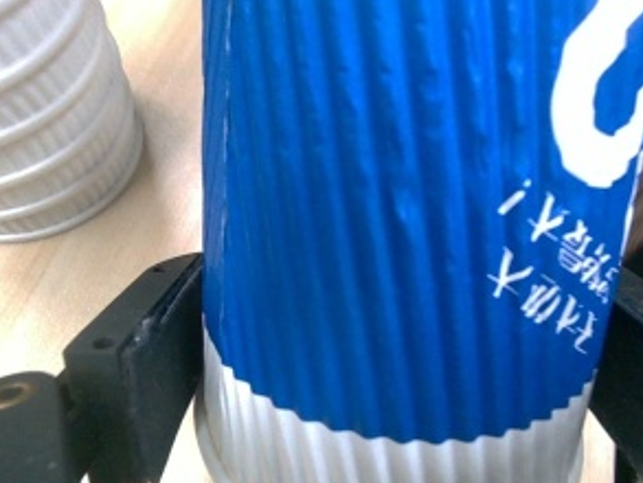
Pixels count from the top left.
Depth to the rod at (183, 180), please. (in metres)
I can't spot any rod.
